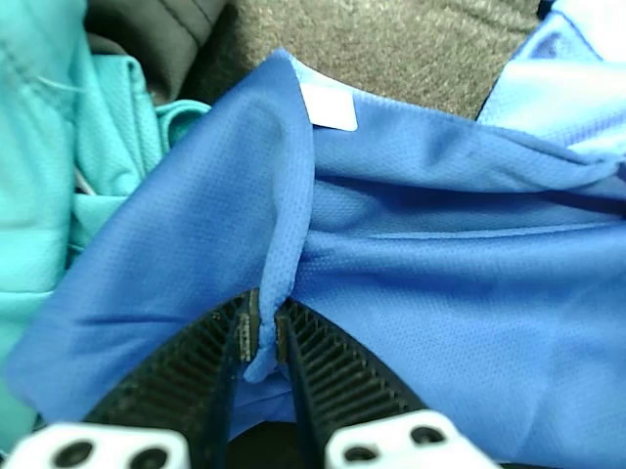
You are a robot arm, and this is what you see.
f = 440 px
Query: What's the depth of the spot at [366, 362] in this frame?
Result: 9.6 cm
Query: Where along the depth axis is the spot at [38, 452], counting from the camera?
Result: 6.8 cm
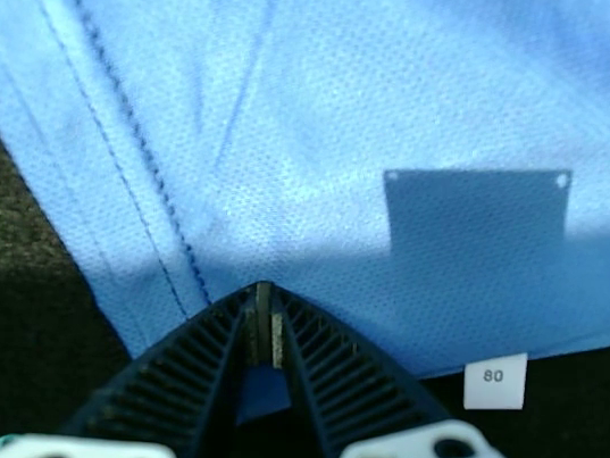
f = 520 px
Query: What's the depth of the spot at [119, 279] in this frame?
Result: 12.7 cm
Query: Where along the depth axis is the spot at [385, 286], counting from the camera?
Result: 12.7 cm
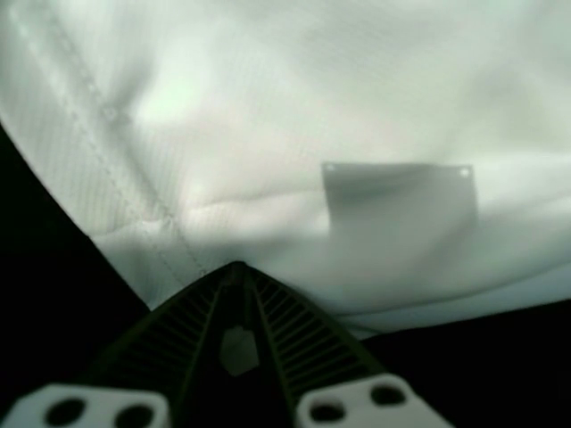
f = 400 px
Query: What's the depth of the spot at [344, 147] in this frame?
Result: 14.7 cm
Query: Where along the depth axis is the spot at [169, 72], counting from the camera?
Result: 13.7 cm
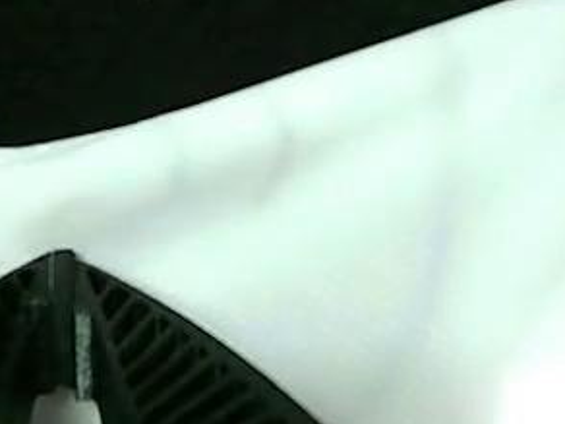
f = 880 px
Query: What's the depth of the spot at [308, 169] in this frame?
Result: 16.6 cm
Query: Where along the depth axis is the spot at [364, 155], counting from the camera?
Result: 16.9 cm
